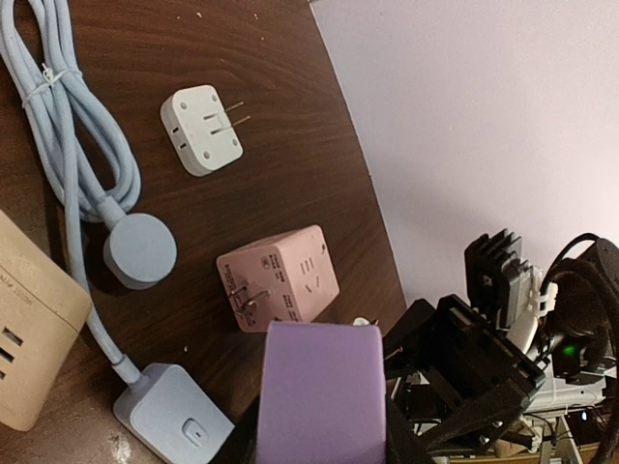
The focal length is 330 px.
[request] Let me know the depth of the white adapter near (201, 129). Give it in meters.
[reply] 0.213 meters
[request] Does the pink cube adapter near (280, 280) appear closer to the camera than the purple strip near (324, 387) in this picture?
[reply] no
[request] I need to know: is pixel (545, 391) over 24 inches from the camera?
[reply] no
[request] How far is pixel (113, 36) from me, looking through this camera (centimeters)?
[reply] 16.6 centimeters
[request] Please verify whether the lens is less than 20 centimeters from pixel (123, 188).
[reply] yes
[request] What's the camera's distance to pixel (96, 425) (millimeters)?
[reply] 123 millimeters
